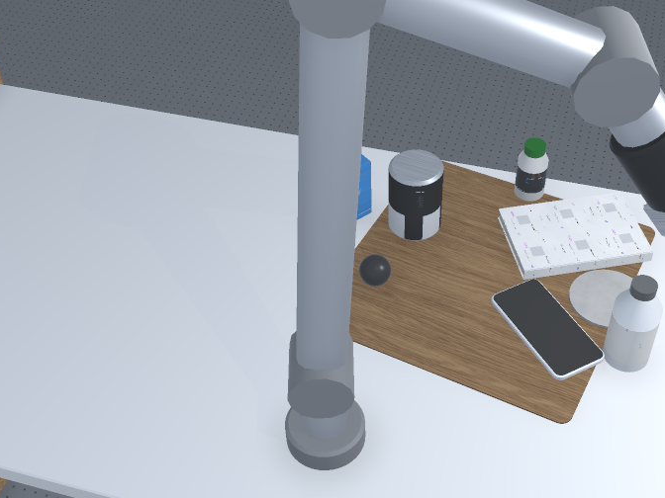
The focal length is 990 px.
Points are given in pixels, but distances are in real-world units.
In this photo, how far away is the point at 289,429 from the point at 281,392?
86mm

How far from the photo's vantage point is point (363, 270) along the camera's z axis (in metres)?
1.29

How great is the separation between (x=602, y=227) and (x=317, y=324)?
557mm

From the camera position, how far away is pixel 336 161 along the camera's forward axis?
2.695ft

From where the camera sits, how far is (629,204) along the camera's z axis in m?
1.42

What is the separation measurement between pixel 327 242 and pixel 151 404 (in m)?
0.42

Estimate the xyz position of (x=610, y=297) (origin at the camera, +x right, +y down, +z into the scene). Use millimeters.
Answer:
(363, 64, 1283)

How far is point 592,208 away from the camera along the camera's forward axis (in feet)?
4.54

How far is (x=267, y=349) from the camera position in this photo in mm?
1253

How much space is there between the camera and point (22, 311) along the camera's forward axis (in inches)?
51.72

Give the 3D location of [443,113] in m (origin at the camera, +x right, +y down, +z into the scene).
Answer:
(0.310, -0.379, 2.744)

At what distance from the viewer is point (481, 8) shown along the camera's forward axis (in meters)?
0.74

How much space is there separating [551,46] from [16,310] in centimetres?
83.7

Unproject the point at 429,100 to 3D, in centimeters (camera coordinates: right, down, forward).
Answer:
(27.6, -42.1, 278.8)

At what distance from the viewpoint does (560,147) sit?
262.0 centimetres

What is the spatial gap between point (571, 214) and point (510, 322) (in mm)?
215

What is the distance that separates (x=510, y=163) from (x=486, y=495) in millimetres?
1598

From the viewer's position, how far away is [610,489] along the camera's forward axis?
1.09 meters
